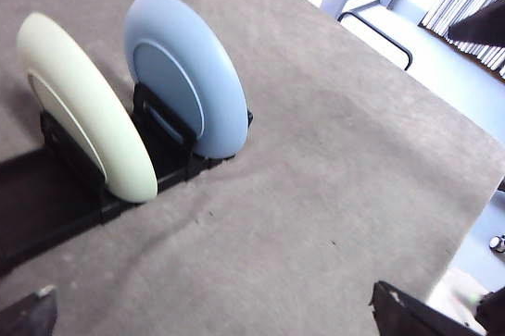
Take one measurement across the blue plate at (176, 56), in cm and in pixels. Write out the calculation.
Real size ≈ 18.0 cm
Edge pixels: (131, 6), (245, 141)
Size in pixels = √((245 - 131)² + (141 - 6)²) = 177 px
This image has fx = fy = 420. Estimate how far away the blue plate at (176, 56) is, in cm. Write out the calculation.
Distance from the camera = focal length · real size / size in pixels = 420 · 18.0 / 177 = 42.7 cm
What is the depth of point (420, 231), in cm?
60.1
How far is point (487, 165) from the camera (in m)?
0.76
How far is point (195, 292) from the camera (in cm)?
43.8
